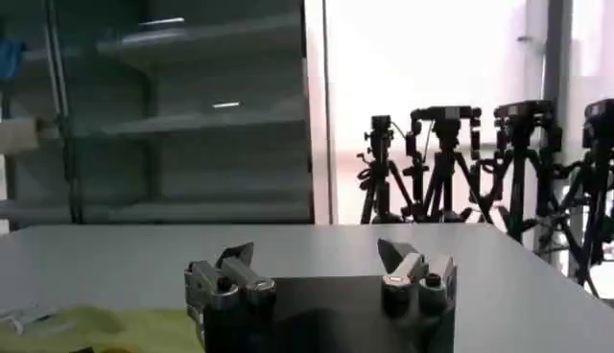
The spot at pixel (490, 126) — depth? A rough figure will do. 1.6 meters from the camera.
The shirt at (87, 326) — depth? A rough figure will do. 0.4 meters from the camera.
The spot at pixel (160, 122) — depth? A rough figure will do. 1.2 meters from the camera.
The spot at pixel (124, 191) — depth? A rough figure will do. 1.5 meters from the camera.
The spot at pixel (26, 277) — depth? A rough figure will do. 0.5 meters from the camera.
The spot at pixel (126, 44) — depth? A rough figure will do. 1.3 meters from the camera.
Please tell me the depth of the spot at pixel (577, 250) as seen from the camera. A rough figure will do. Looks like 1.2 meters.
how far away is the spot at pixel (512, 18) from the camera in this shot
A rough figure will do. The spot at pixel (512, 18) sits about 1.5 meters away.
